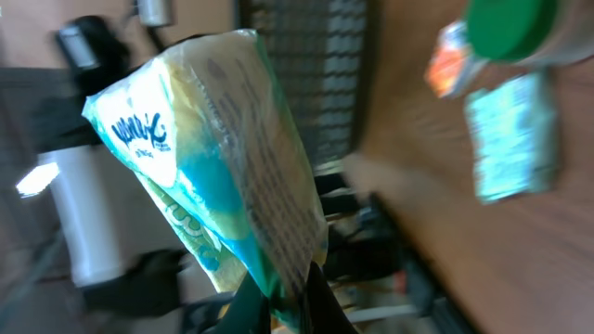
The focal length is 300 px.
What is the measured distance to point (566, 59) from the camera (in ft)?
0.749

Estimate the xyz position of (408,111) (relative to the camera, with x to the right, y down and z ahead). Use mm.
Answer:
(187, -88, 491)

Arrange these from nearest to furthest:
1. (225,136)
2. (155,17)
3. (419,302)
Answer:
(225,136) < (155,17) < (419,302)

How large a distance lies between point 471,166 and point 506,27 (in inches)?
7.41

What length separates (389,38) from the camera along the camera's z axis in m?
0.544

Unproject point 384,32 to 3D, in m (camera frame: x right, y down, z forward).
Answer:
(0.168, -0.248, 0.558)

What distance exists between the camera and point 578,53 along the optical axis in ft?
0.722

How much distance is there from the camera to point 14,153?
1.791 meters

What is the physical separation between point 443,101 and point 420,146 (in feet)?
0.259

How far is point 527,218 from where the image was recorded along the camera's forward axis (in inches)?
11.56

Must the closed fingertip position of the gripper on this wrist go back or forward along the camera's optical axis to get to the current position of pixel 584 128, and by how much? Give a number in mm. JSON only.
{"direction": "forward", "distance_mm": 148}

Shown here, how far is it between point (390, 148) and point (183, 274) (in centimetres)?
40.2

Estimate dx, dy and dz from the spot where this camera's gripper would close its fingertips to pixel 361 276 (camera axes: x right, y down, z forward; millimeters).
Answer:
(106, 140, 378)

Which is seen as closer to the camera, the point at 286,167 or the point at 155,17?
the point at 286,167

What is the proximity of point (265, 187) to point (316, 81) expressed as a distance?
53.4cm

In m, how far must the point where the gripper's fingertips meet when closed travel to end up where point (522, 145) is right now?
0.270

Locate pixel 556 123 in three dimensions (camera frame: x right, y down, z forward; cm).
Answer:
(23.2, -3.7, 26.3)

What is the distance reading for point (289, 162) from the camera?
81 millimetres

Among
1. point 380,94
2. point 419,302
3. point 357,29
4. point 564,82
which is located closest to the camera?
point 564,82

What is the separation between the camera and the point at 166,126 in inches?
2.42

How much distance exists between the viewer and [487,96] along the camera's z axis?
0.311 meters

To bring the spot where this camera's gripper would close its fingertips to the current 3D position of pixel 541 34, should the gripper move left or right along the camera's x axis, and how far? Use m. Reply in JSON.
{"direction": "right", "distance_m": 0.167}

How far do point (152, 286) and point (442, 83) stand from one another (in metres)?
0.459

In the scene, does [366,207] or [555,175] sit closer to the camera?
[555,175]

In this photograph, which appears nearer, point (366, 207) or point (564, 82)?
point (564, 82)

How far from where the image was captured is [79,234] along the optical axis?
1.249ft

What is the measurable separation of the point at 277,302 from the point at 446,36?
0.379m
